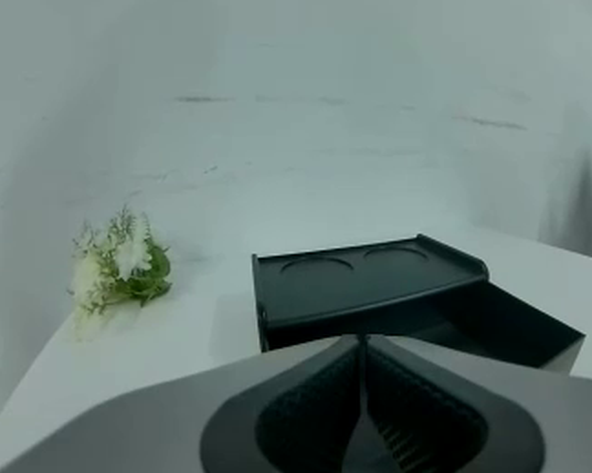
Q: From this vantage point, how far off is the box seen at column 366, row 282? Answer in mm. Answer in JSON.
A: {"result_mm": 275}
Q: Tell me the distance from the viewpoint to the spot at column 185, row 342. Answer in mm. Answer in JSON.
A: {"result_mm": 318}
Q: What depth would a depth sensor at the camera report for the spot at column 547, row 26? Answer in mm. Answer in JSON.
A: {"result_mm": 603}
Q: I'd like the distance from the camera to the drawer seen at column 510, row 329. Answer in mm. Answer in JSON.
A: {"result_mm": 217}
